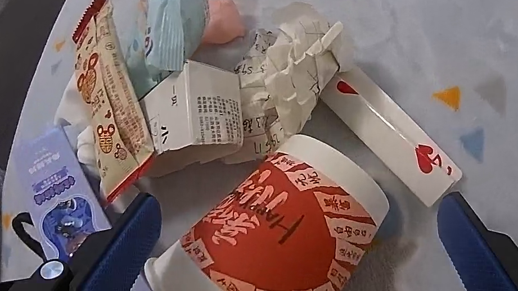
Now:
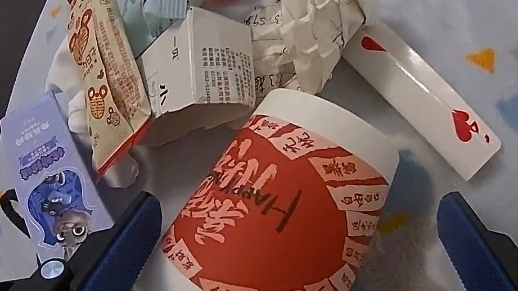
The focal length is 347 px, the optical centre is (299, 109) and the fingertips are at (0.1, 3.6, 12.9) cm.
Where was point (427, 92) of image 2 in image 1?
[394, 130]
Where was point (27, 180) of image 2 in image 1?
[41, 205]
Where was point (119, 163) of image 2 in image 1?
[125, 192]
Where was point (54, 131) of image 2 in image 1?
[65, 161]
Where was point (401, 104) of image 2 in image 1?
[372, 141]
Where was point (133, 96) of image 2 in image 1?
[138, 134]
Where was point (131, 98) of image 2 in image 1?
[136, 136]
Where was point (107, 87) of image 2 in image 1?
[114, 126]
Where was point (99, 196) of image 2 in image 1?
[107, 219]
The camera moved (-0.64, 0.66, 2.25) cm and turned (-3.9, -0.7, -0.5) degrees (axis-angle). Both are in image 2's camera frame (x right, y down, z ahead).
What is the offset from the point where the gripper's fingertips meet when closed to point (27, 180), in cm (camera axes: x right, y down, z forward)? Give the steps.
Same point in image 1: (41, 205)
Lens distortion: noticeable, but triangulation still works here
Corrected for the turn = (41, 205) rotated by (3.9, 0.7, 0.5) degrees = (51, 177)
Shift in x = 51 - 27 = 24 px
Pixels from centre = 51 - 299 = -248 px
Depth = (focal length * move right - pixels from centre * move ahead) / shift = (347 * (-0.64) - (-248) * 2.25) / 24 = (-222.08 - (-558)) / 24 = 335.92 / 24 = 14.0 cm
Right of the camera ≈ -14.5 cm
Down from the camera ≈ 3.8 cm
From the fingertips = (right, down, depth) - fingertips = (-14.5, 3.8, 14.0) - (0.1, 3.6, 12.9) = (-14.6, 0.2, 1.1) cm
Between the fingers? no
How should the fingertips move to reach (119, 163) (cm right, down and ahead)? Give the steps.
Same point in image 1: (125, 192)
Lens distortion: too large to triangulate
Estimated depth ≈ 15.6 cm
Right of the camera ≈ -9.1 cm
Down from the camera ≈ 2.7 cm
From the fingertips = (right, down, depth) - fingertips = (-9.1, 2.7, 15.6) - (0.1, 3.6, 12.9) = (-9.2, -0.9, 2.7) cm
Between the fingers? no
